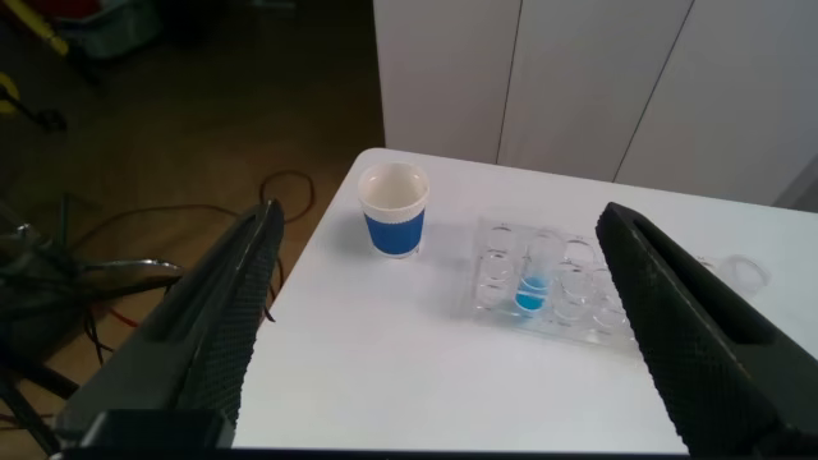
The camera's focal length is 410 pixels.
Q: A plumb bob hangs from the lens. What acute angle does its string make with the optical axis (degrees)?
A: 41
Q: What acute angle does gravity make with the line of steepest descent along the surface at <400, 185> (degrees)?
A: 67
